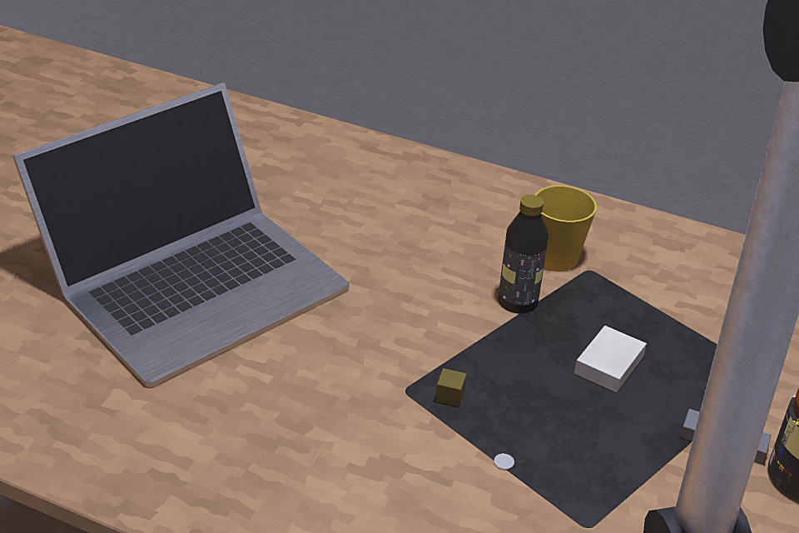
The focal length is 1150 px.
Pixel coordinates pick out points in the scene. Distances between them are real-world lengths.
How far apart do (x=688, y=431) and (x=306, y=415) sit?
46.3 cm

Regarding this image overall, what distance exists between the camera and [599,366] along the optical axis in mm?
1460

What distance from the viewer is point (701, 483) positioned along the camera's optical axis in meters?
1.08

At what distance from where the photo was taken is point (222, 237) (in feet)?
5.43

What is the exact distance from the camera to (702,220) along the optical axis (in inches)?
112.02

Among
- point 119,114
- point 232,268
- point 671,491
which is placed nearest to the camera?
point 671,491

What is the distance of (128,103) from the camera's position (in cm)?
196.5

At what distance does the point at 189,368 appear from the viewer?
1.46 meters

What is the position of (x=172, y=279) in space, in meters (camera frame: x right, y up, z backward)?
(-0.311, -0.018, -1.577)

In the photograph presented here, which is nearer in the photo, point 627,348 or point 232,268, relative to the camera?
point 627,348

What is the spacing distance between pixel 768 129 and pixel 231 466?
2321 mm

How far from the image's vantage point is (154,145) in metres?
1.59

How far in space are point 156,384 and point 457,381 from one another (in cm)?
37.3

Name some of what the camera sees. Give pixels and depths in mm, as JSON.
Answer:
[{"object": "block", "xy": [450, 387], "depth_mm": 1409}, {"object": "coin", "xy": [503, 461], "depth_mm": 1355}]

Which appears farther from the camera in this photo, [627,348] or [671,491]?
[627,348]

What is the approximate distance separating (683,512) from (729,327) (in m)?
0.23

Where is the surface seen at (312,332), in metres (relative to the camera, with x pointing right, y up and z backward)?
(-0.115, -0.088, -1.523)

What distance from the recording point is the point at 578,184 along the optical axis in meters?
2.95
